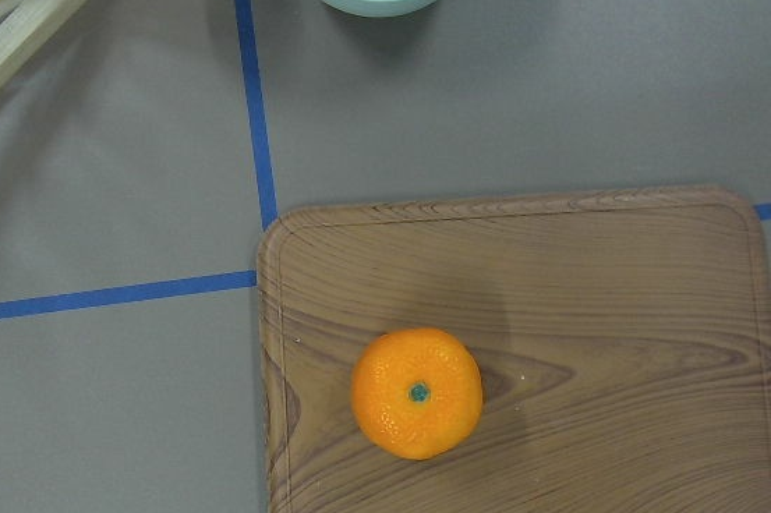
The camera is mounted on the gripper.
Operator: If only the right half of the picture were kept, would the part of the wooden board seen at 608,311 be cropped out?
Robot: no
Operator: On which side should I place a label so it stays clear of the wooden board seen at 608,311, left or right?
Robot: left
